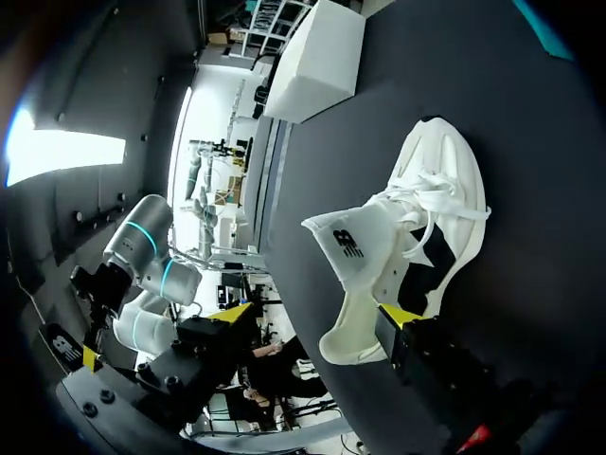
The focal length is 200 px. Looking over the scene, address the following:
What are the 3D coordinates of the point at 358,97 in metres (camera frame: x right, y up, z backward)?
(0.090, 0.293, -0.349)

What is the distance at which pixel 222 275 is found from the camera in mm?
2247

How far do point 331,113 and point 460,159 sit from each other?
0.415 m

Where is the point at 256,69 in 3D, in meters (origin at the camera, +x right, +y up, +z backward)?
(-1.052, 2.853, -2.474)

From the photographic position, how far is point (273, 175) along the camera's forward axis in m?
1.013

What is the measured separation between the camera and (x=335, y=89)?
0.348 metres

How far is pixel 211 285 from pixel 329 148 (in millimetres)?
5363

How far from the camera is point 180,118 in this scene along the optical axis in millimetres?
3179

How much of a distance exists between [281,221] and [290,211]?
107 mm

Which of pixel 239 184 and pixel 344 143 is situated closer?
pixel 344 143

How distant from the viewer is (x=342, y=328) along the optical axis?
0.663 feet

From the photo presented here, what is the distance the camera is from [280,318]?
11.438 feet

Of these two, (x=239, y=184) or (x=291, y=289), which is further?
(x=239, y=184)

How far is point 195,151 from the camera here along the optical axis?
1.275m

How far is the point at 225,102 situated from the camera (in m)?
3.459

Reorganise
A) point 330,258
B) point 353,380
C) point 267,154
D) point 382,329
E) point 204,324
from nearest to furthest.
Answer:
point 204,324, point 382,329, point 330,258, point 353,380, point 267,154

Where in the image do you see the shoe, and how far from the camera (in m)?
(417, 228), 0.151 m

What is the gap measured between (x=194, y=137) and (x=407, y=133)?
483.5 centimetres
